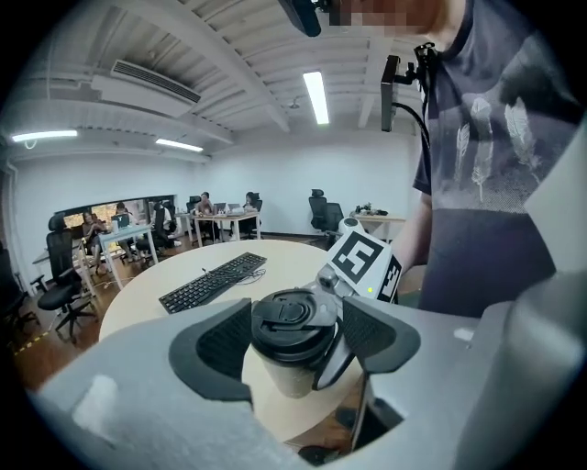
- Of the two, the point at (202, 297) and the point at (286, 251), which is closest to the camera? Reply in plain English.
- It's the point at (202, 297).
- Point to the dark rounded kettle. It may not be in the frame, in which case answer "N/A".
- N/A
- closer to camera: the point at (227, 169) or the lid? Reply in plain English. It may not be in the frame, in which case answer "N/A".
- It's the lid.
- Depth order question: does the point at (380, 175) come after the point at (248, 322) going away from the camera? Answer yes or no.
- yes
